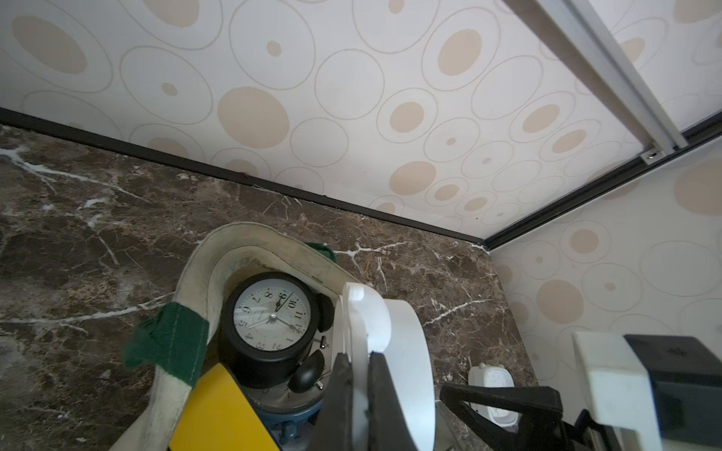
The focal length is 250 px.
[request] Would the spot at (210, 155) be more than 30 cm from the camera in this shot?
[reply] yes
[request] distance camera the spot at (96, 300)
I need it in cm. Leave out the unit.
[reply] 28.3
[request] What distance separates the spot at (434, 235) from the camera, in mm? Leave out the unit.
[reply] 670
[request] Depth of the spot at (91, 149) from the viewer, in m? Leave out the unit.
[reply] 0.348
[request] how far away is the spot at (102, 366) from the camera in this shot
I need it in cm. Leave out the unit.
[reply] 26.2
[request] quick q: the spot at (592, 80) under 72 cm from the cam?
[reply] yes
